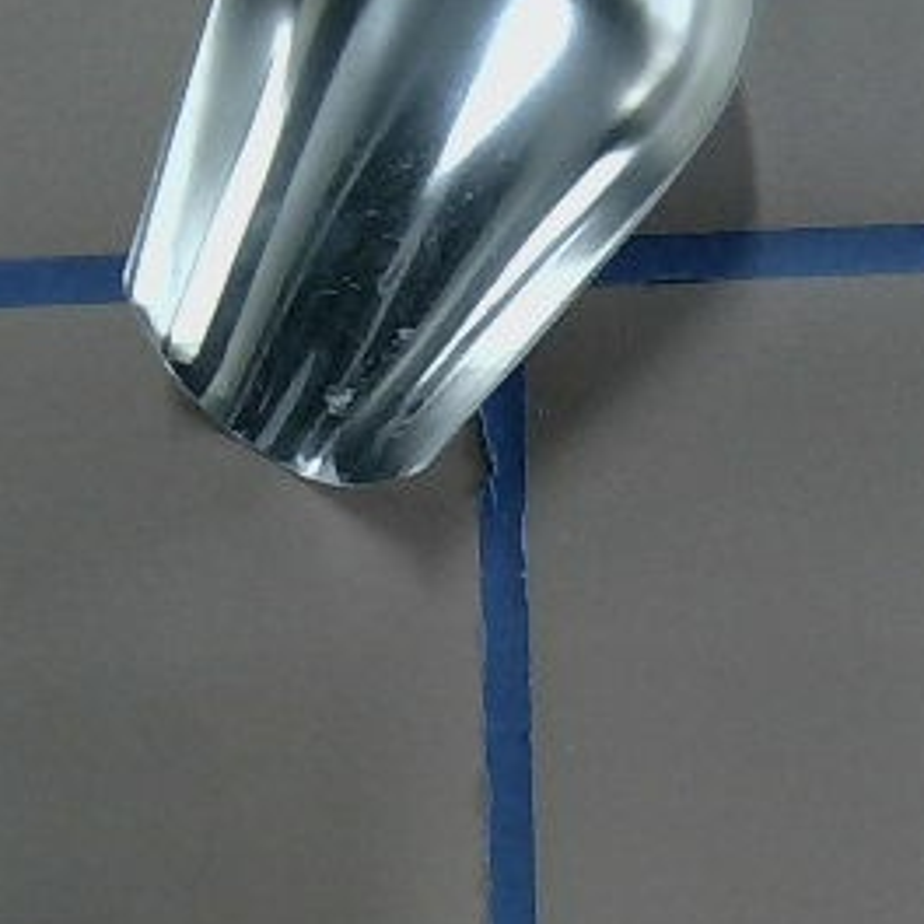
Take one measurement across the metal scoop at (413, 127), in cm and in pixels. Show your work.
Real span ~ 9.3 cm
Edge pixels: (196, 56), (648, 204)
Span in pixels = sqrt((648 - 196)**2 + (204 - 56)**2) = 476 px
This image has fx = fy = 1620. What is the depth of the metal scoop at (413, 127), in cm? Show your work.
Depth = focal length * real span / span in pixels = 1620 * 9.3 / 476 = 31.7 cm
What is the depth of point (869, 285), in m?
0.333
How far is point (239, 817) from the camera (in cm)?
34.0
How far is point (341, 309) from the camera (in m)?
0.323
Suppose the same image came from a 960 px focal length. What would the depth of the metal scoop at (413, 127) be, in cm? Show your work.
Depth = focal length * real span / span in pixels = 960 * 9.3 / 476 = 18.8 cm
